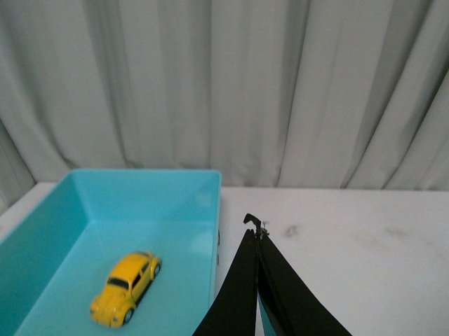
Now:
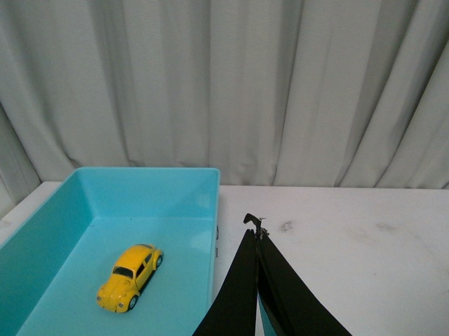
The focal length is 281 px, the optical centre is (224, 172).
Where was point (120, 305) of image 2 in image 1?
[114, 319]
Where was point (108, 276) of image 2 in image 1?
[102, 286]
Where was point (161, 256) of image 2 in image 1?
[158, 264]
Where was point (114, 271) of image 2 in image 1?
[108, 282]
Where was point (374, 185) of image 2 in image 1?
[382, 187]
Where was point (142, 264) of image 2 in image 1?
[139, 274]
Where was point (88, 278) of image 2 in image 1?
[81, 288]
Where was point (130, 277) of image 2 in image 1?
[126, 288]
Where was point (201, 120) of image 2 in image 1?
[202, 119]
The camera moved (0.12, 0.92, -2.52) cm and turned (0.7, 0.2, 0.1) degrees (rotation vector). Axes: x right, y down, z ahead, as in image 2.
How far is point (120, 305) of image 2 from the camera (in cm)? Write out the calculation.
Match in image 1: (114, 319)
Lens distortion: small
With the camera's turn undone = (114, 319) rotated by (-0.7, -0.2, -0.1) degrees = (112, 324)
Parallax in y = 324 - 305 = 19 px
Pixels from centre = 324 - 172 = 152 px
Depth = (focal length · move down - pixels from centre · move ahead) / parallax = (281 · 0.92 - 152 · (-2.52)) / 19 = (258.52 - (-383.04)) / 19 = 641.56 / 19 = 33.8 cm
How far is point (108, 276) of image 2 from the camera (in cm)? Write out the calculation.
Match in image 1: (102, 286)
Lens distortion: small
With the camera's turn undone = (102, 286) rotated by (-0.7, -0.2, -0.1) degrees = (100, 290)
Parallax in y = 290 - 276 = 14 px
Pixels from centre = 290 - 172 = 118 px
Depth = (focal length · move down - pixels from centre · move ahead) / parallax = (281 · 0.92 - 118 · (-2.52)) / 14 = (258.52 - (-297.36)) / 14 = 555.88 / 14 = 39.7 cm
